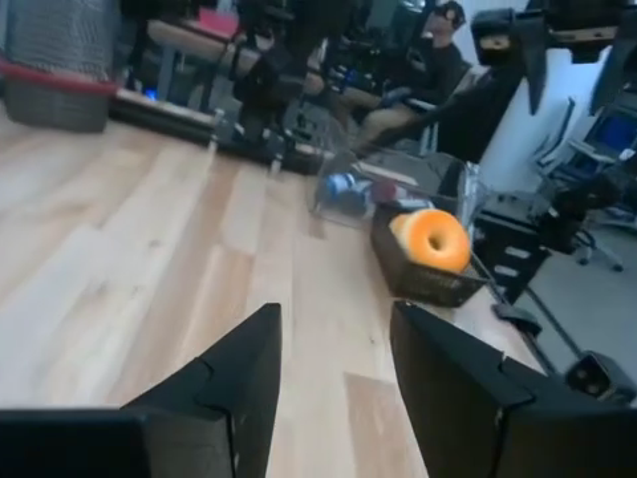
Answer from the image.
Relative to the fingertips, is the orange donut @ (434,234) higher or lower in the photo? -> higher
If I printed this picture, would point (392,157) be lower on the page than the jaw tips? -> no
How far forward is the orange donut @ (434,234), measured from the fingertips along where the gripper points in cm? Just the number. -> 36
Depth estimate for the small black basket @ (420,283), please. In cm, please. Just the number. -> 47
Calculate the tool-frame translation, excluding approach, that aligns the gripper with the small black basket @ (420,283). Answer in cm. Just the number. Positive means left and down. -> (-12, 15)
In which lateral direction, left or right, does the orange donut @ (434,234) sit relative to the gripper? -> right
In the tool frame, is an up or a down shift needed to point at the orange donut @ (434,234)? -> down
